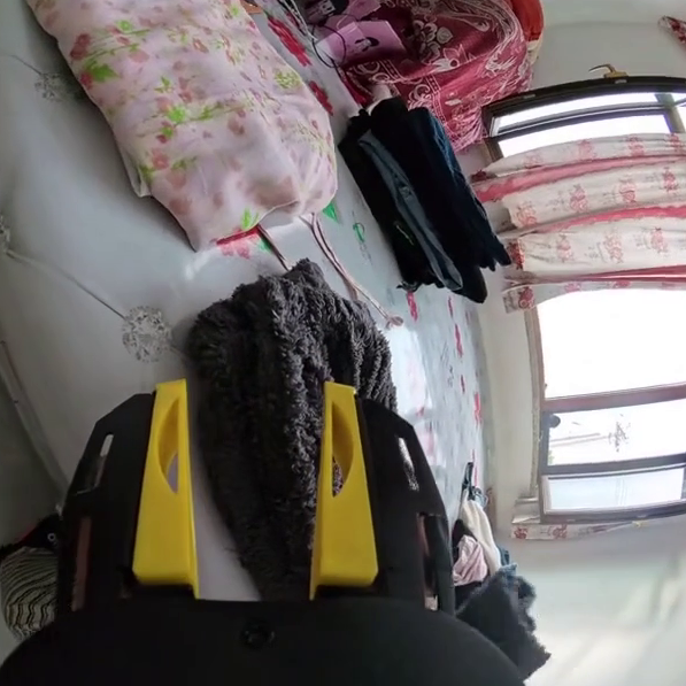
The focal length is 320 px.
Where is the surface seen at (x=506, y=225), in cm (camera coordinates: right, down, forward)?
(100.8, -71.1, 182.2)

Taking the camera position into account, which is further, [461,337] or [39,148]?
[461,337]

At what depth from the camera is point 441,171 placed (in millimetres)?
643

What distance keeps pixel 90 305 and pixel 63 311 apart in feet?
0.058

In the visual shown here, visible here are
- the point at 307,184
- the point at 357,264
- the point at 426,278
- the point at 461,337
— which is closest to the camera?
the point at 307,184

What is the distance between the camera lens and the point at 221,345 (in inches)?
7.89

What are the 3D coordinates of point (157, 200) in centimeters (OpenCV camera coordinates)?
(-13.3, -11.3, 20.6)

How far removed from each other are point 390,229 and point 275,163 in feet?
1.726

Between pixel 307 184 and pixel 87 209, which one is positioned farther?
pixel 307 184

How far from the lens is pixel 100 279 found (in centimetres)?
16.5

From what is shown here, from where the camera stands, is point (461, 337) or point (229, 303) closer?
point (229, 303)

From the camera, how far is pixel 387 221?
71.0cm

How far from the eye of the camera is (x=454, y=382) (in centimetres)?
128.0

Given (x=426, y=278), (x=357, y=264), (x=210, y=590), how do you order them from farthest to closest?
1. (x=426, y=278)
2. (x=357, y=264)
3. (x=210, y=590)

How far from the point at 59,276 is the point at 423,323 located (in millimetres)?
877

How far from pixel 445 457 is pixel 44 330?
3.528ft

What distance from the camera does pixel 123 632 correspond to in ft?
0.103

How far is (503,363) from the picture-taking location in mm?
2131

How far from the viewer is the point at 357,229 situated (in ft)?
1.929

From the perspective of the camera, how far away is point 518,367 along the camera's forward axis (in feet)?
6.859

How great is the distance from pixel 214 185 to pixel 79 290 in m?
0.118

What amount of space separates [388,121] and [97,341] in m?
0.700

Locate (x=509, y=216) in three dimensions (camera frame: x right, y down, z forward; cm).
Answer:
(102.3, -75.9, 179.0)
